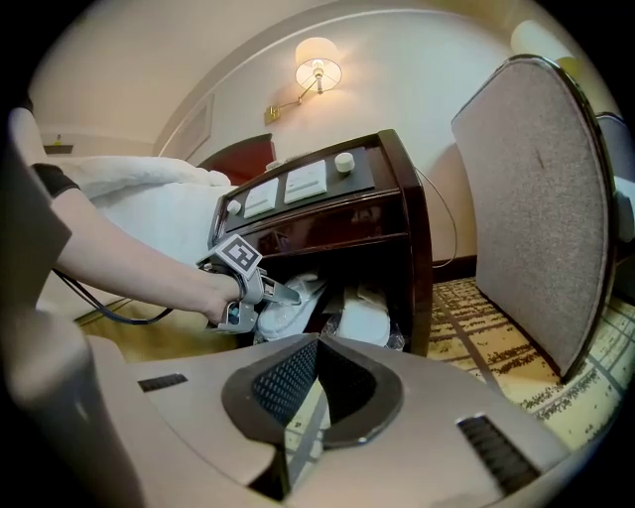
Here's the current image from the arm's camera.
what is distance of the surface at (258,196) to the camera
The surface at (258,196) sits about 30.9 cm away.
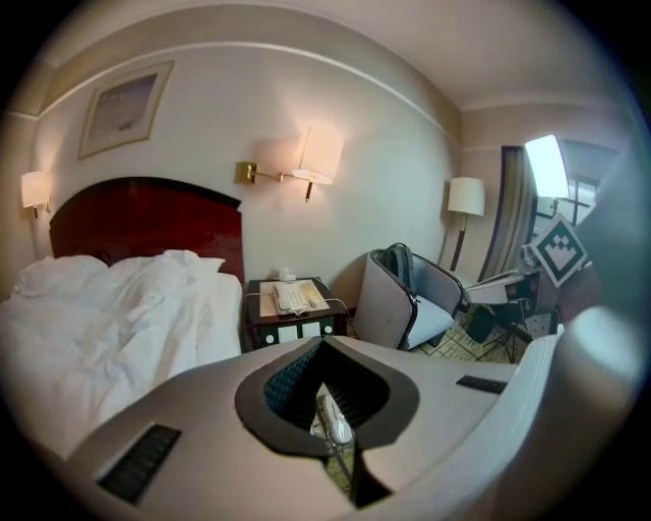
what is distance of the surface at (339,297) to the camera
The surface at (339,297) sits about 135.6 cm away.
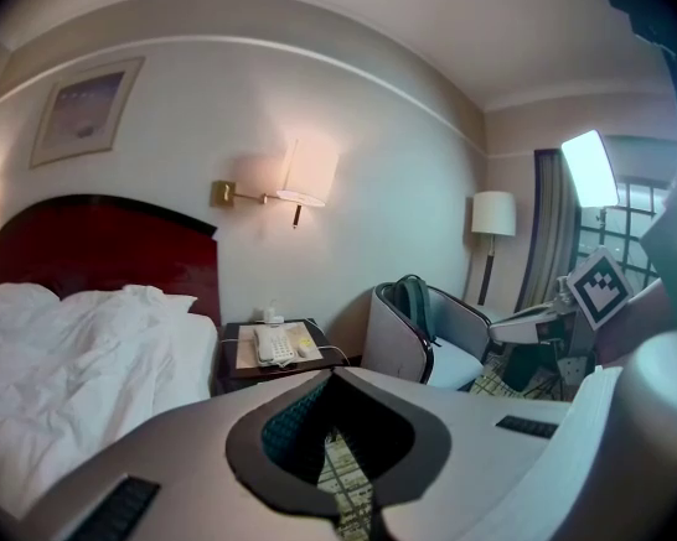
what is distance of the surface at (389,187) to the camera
The surface at (389,187) sits about 120.9 cm away.
